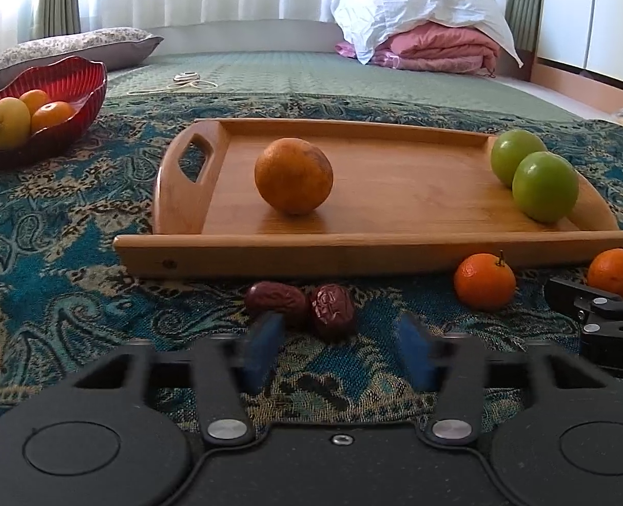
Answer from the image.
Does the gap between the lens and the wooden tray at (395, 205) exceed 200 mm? Yes
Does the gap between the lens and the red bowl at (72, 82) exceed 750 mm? No
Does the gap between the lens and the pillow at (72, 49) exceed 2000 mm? No
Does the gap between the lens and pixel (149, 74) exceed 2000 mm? No
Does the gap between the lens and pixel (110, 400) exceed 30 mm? Yes
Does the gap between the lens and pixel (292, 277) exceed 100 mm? Yes
